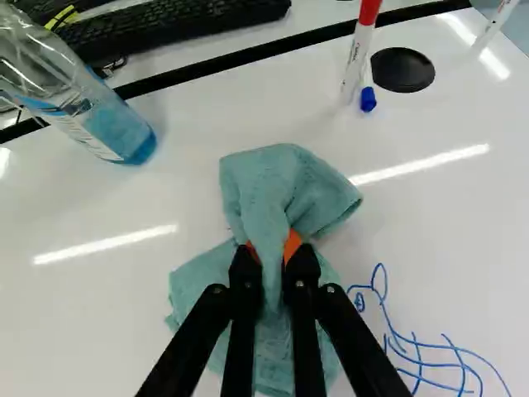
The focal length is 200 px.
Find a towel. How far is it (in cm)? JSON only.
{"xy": [278, 188], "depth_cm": 14.2}
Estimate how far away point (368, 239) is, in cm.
20.3
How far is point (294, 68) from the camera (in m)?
0.294
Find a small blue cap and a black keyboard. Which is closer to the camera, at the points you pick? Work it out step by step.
Small blue cap: at (368, 99), depth: about 24.3 cm
Black keyboard: at (133, 29), depth: about 30.9 cm
Comparison: 24.3 < 30.9
Closer to the camera: small blue cap
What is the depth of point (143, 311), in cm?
20.2
